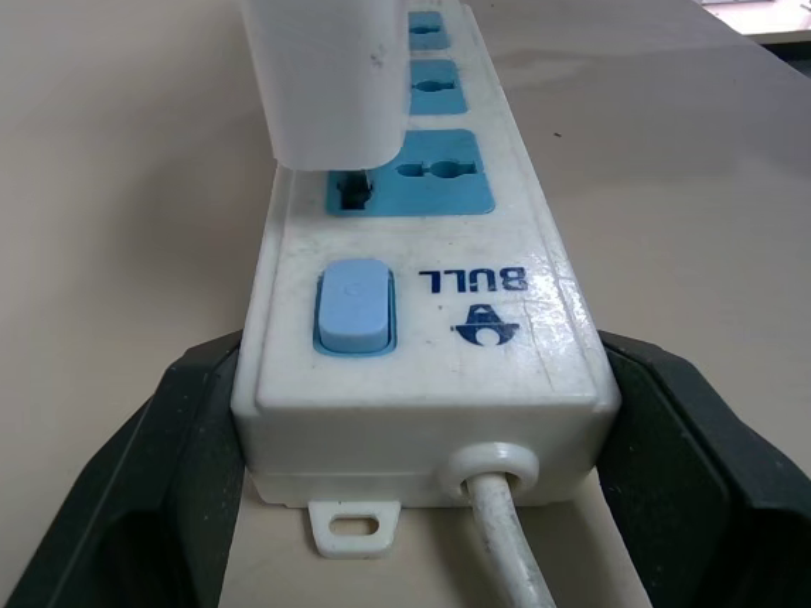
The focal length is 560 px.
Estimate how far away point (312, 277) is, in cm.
9.5
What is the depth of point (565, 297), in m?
0.091
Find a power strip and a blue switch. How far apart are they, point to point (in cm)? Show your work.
Power strip: at (428, 318), depth ≈ 8.8 cm
Blue switch: at (355, 307), depth ≈ 8.6 cm
Difference across the image ≈ 1.2 cm
Depth difference = 8.8 − 8.6 = 0.2 cm
Straight-line distance = √(difference across the image² + depth difference²) = √(1.2² + 0.2²) = 1.2 cm
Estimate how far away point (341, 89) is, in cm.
7.8
